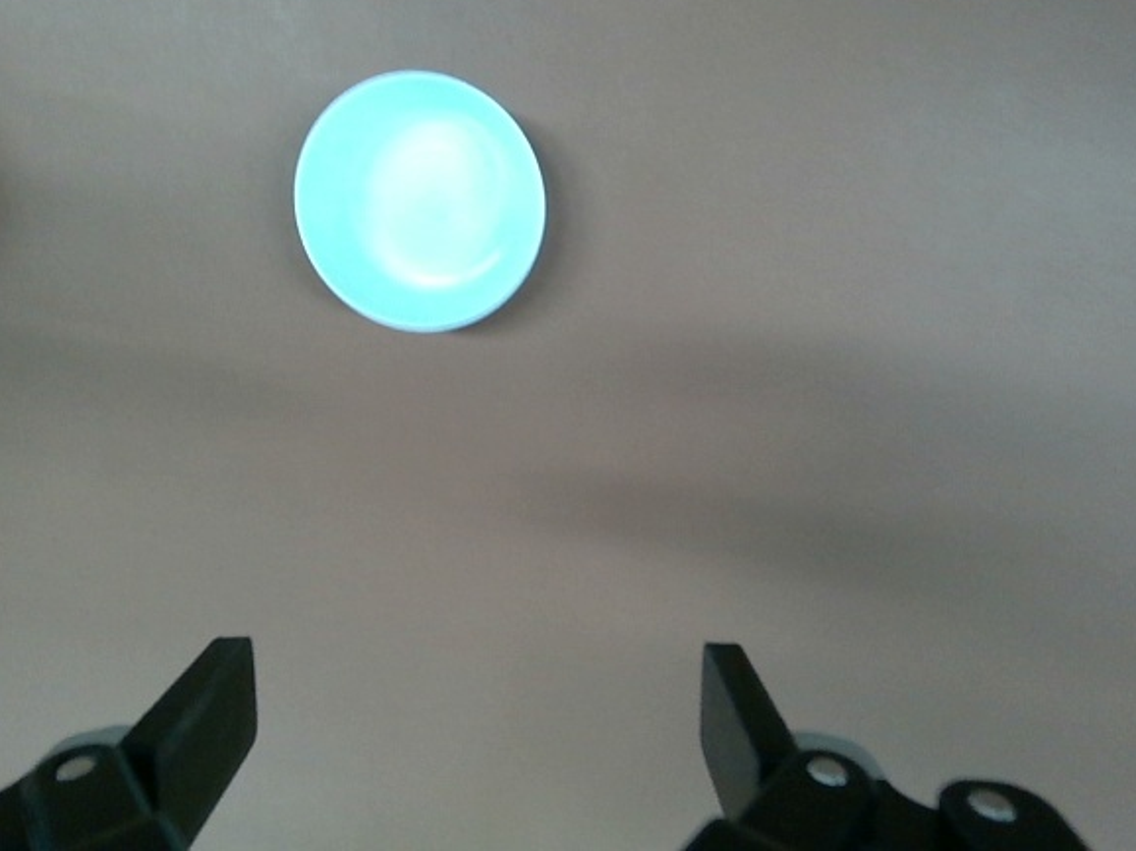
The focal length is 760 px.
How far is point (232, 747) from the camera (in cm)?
14.0
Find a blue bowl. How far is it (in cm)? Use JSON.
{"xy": [419, 201], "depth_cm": 39.8}
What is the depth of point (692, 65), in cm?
37.9
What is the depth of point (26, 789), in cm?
10.2
